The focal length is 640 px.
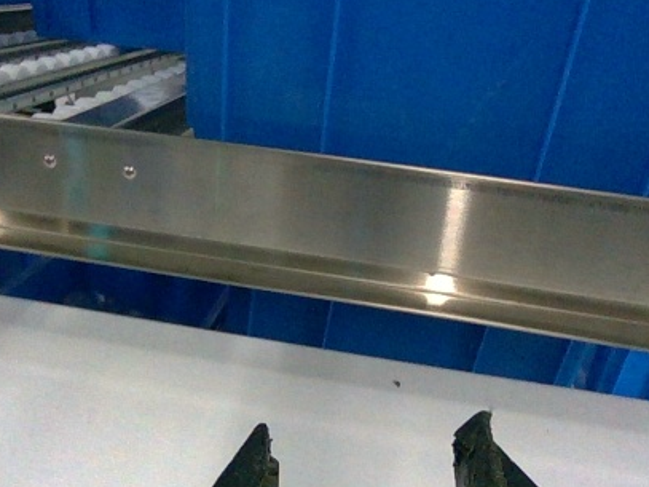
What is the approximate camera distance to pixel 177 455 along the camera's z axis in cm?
41.8

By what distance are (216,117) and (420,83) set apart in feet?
0.435

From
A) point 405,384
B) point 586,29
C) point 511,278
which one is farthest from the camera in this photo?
point 405,384

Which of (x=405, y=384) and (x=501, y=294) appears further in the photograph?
(x=405, y=384)

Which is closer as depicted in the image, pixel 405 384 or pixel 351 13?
pixel 351 13

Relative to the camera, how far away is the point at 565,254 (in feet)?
1.321

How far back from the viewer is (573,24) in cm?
36.8

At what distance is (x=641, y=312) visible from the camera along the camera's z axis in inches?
16.47

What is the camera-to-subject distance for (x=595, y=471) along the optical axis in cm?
43.8

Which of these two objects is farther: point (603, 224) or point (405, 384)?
point (405, 384)

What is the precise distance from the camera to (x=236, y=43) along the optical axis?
400 mm

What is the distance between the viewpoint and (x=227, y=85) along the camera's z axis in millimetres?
412

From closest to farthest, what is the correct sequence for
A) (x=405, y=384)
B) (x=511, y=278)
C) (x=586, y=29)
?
(x=586, y=29)
(x=511, y=278)
(x=405, y=384)

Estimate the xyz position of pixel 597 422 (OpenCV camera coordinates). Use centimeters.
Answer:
(20.5, 13.5, 47.5)

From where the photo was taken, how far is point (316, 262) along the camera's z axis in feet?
1.409

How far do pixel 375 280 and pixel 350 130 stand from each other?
100 mm

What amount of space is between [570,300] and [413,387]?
136 millimetres

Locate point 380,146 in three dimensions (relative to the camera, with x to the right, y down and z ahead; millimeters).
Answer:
(36, -62, 417)

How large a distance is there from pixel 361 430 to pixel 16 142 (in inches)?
12.10

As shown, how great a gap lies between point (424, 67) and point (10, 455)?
0.363 meters

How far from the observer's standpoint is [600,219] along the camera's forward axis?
389 millimetres

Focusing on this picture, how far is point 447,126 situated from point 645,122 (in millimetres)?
114

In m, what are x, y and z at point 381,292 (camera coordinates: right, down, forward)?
(0.039, 0.034, 0.433)
